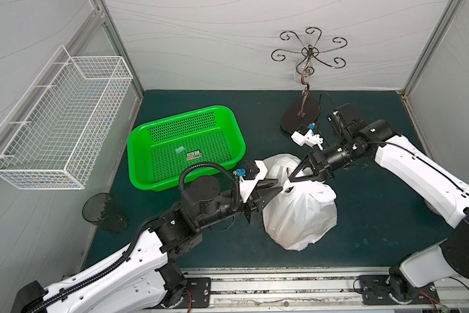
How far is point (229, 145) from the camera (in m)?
1.06
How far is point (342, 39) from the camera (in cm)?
93.5
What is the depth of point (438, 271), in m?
0.55
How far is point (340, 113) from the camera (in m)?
0.65
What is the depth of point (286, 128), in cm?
109.5
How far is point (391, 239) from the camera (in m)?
0.84
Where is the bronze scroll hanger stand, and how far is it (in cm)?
(301, 115), 113.1 cm
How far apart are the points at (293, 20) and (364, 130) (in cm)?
57.8
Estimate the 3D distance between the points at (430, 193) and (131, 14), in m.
1.02
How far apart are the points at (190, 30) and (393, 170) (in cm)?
83.0
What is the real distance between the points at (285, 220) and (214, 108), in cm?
51.6
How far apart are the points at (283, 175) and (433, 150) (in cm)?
73.1
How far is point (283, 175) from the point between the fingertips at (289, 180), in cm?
3.4
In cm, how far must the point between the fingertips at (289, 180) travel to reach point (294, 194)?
3.7
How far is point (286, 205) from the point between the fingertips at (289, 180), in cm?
6.2
